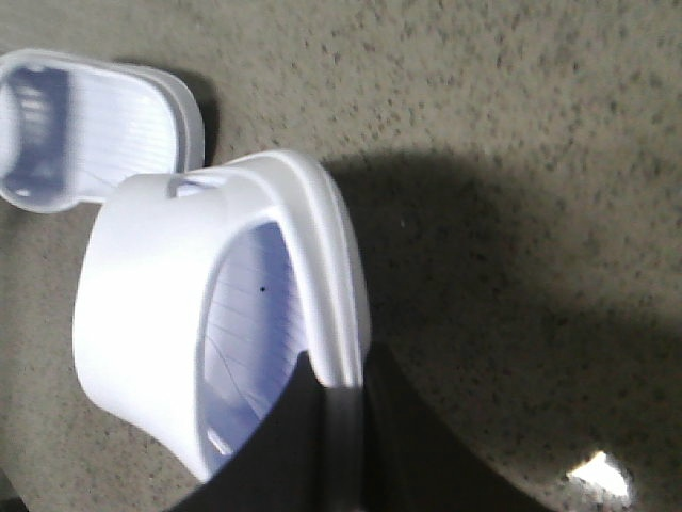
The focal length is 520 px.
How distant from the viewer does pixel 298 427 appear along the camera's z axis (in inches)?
3.19

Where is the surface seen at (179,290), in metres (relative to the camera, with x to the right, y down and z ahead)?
(-0.040, 0.011, 0.125)

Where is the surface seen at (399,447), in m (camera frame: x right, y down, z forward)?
(0.008, 0.029, 0.075)

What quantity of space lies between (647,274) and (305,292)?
0.100 metres

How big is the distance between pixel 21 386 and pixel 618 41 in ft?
1.669

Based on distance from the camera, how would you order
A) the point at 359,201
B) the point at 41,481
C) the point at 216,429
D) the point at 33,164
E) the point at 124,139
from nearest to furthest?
the point at 216,429, the point at 359,201, the point at 124,139, the point at 33,164, the point at 41,481

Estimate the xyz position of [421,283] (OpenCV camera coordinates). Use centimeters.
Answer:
(2.9, 1.4, 19.5)

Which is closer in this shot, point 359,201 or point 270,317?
point 270,317

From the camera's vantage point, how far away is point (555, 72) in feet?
0.563

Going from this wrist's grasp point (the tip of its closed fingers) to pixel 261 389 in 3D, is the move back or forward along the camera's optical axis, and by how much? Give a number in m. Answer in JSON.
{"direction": "forward", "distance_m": 0.042}

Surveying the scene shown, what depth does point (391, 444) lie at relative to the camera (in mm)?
76

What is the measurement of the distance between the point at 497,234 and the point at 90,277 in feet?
0.416

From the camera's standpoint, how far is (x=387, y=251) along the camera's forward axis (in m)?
0.208

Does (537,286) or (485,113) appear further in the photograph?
(485,113)

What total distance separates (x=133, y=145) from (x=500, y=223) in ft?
0.707

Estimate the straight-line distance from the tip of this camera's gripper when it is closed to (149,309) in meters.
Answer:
0.053

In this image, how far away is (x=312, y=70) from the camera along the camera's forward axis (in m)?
0.256

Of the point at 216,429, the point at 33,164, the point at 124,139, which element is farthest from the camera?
the point at 33,164

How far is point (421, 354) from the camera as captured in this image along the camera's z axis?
7.49 inches

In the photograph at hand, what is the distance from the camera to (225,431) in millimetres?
151

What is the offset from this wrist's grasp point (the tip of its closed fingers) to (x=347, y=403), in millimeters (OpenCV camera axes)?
(0, -4, -24)

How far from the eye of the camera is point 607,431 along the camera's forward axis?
146 millimetres

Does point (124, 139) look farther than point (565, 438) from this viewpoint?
Yes

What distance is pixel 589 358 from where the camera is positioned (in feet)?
0.497

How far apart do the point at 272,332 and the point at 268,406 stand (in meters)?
0.022

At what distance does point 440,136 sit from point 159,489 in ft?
0.801

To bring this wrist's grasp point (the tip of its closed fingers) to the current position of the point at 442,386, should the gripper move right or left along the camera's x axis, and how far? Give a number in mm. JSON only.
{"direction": "right", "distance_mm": 33}
